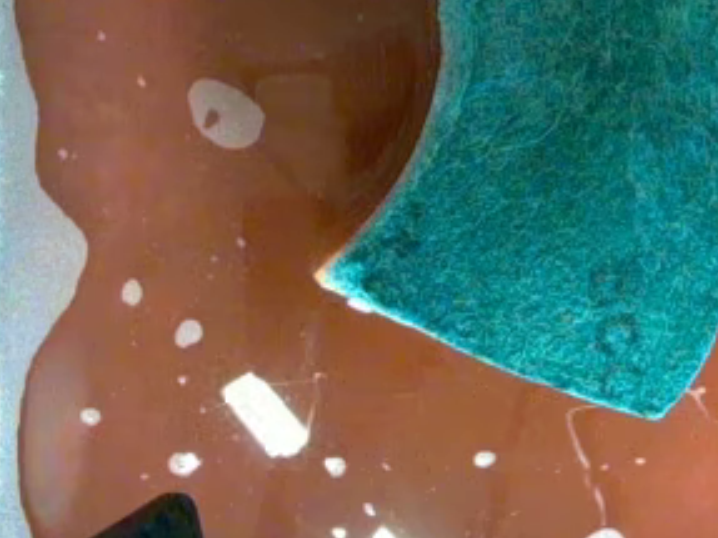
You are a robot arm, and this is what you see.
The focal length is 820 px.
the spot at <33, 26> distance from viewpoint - 154 mm
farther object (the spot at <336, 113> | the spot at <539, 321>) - the spot at <336, 113>
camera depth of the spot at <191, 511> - 101 mm
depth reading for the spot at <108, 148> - 157 mm
